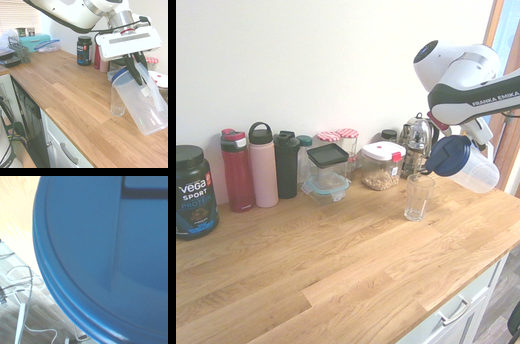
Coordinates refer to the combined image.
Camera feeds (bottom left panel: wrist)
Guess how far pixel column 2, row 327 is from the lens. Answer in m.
In camera coordinates, pixel column 2, row 327 has a depth of 2.183 m.
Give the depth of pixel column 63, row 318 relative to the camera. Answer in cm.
The estimated depth of pixel column 63, row 318 from the camera is 214.7 cm.
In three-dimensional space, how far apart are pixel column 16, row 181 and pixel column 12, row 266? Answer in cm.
Pixel column 16, row 181 and pixel column 12, row 266 are 136.8 cm apart.
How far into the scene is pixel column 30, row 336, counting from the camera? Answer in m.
Pixel column 30, row 336 sits 2.319 m from the camera.
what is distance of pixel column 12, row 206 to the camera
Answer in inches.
The range from the camera to pixel column 12, row 206 is 13.8 in.
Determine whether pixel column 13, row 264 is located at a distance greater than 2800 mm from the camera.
No
